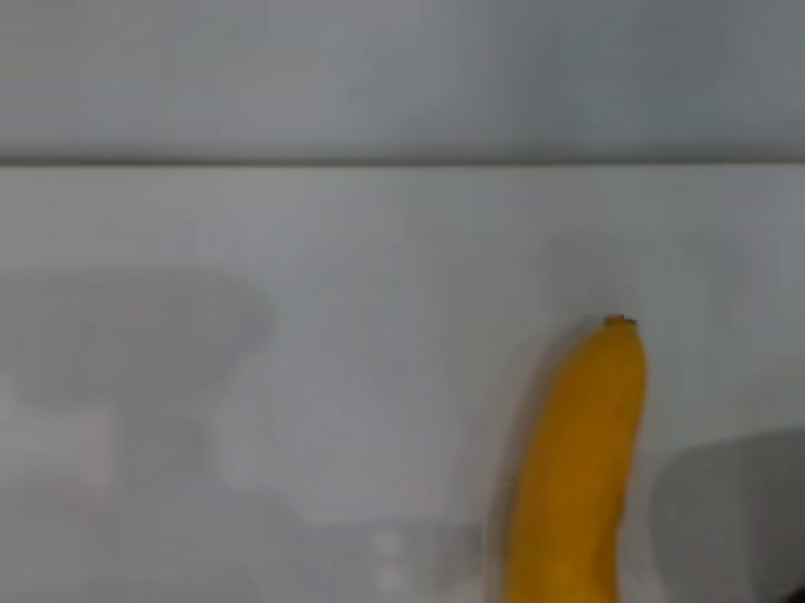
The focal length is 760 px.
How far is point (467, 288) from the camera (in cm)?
33.9
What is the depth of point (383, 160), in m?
0.368
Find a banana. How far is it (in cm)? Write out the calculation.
Location: (579, 466)
Endpoints: (523, 454), (630, 468)
Size in pixels = √((630 - 523)² + (468 - 454)²) = 108 px
Actual size ≈ 4.2 cm
Depth = focal length · actual size / size in pixels = 760 · 4.2 / 108 = 29.6 cm
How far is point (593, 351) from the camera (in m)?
0.321
